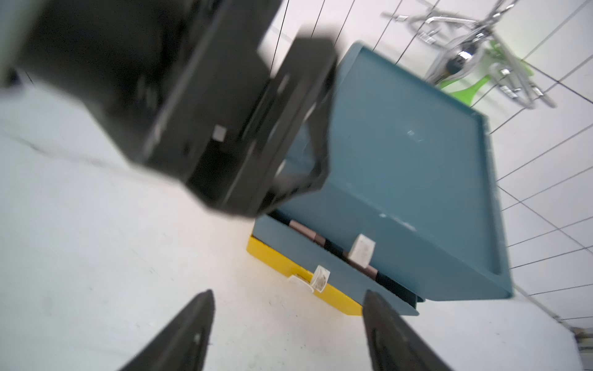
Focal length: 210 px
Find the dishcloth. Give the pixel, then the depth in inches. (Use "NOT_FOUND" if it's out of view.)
NOT_FOUND
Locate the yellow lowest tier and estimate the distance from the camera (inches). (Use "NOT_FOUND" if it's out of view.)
(283, 258), 11 inches
